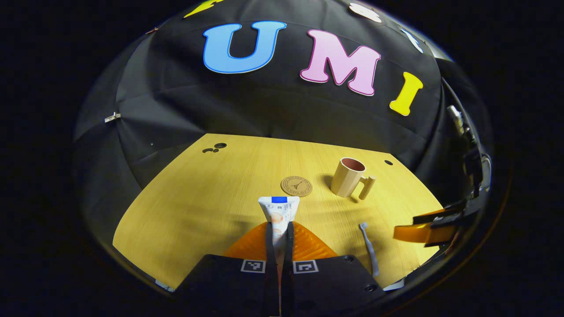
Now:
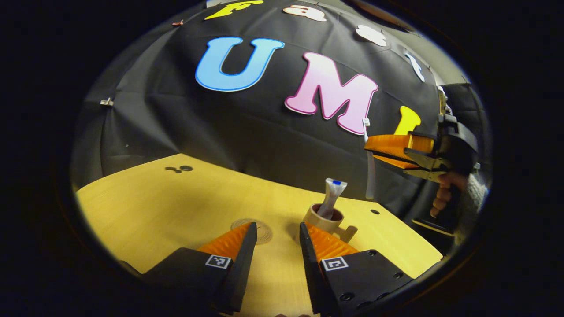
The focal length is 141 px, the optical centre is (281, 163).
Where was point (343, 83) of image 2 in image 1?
[348, 54]
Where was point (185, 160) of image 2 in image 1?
[214, 138]
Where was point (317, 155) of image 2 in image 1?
[333, 116]
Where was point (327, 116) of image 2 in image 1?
[338, 82]
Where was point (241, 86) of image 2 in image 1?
[256, 65]
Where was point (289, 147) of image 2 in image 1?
[309, 112]
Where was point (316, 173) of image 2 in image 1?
[335, 129]
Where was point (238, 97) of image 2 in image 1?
[254, 76]
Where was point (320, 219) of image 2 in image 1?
[349, 169]
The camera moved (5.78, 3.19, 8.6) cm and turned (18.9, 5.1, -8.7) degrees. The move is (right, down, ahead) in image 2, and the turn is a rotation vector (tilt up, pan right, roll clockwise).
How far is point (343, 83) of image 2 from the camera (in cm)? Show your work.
In image 1: (348, 54)
Lens distortion: too large to triangulate
Depth ≈ 42.9 cm
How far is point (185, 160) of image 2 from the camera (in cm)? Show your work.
In image 1: (214, 138)
Lens distortion: too large to triangulate
Depth ≈ 51.7 cm
